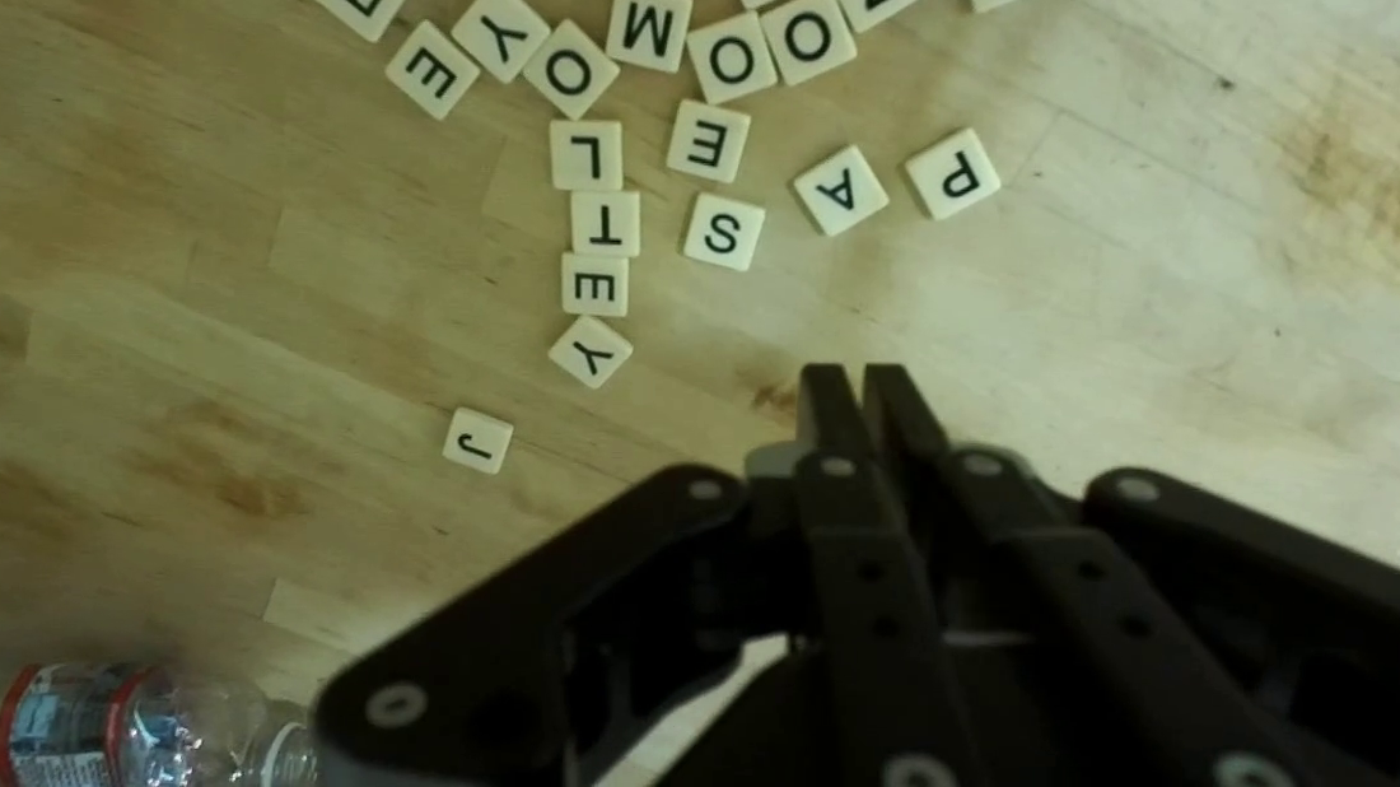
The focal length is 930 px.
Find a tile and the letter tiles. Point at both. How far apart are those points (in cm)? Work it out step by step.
Tile: pixel (840, 189), depth ≈ 24.6 cm
Letter tiles: pixel (707, 140), depth ≈ 24.2 cm
Gap across the image ≈ 3.7 cm
Depth gap = 24.6 - 24.2 = 0.4 cm
Total distance = √(gap across the image² + depth gap²) = √(3.7² + 0.4²) = 3.7 cm
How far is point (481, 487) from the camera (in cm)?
30.7
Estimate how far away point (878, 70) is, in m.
0.23
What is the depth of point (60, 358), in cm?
29.7
